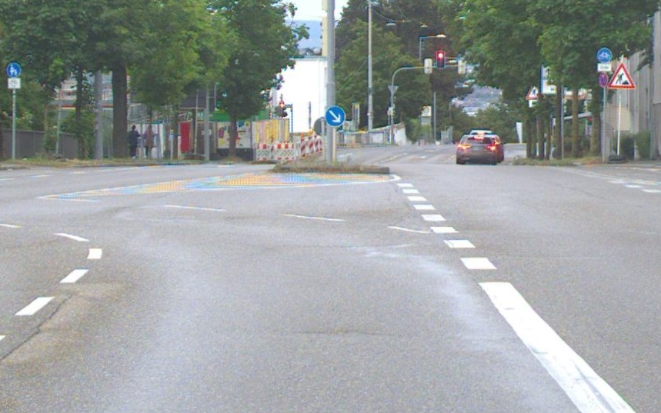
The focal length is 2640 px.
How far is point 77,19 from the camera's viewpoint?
77.6 m

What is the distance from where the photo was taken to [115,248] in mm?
24676

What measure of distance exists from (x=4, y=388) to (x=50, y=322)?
3726mm

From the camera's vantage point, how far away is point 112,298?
62.6ft

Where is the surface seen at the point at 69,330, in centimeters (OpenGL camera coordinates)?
(-162, -77, -1650)

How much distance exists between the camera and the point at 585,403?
12542 millimetres

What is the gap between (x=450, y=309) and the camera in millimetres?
18529

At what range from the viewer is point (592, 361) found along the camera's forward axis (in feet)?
48.4

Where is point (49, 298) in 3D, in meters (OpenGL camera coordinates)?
(-2.03, -0.65, -19.07)

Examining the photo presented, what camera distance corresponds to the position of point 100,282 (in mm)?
20679

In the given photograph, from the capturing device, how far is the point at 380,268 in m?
22.4

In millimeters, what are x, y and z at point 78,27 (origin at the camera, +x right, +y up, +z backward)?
(-7440, 5262, -77788)

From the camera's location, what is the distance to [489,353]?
15271mm
